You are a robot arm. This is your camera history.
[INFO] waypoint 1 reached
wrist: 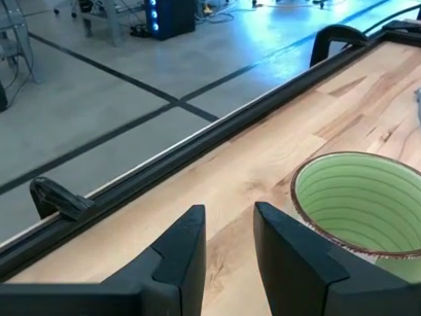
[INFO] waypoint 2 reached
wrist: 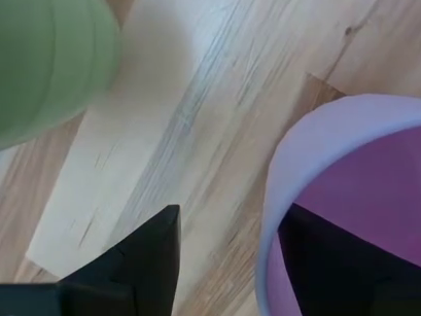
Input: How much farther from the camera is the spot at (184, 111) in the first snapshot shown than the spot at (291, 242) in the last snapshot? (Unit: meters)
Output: 2.08 metres.
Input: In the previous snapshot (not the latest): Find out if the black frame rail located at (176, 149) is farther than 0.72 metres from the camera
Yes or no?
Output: No.
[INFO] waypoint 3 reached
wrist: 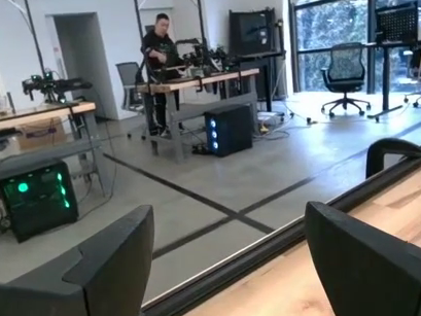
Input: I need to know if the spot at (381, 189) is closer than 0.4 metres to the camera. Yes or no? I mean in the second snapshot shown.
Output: Yes.
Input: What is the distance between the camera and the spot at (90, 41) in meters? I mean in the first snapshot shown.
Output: About 3.40 metres.
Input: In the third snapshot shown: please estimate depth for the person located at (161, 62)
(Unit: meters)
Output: About 3.59 metres.
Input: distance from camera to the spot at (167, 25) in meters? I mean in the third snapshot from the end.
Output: About 3.25 metres.
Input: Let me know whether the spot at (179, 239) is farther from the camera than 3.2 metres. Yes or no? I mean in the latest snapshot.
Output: No.
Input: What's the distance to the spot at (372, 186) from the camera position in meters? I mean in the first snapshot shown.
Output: About 0.23 metres.
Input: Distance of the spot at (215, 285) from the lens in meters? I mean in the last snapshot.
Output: About 0.38 metres.
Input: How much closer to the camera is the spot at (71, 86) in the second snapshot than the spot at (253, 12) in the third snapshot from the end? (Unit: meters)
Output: 3.87 metres.
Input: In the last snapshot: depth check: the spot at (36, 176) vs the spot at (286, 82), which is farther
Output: The spot at (286, 82).
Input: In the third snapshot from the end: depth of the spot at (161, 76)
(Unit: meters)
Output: About 2.63 metres.
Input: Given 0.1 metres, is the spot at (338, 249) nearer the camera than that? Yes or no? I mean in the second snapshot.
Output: Yes.
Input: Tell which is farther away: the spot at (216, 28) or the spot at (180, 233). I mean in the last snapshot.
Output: The spot at (216, 28).
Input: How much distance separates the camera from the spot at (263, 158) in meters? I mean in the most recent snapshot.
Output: About 3.40 metres.
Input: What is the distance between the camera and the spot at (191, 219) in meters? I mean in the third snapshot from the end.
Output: About 0.09 metres.
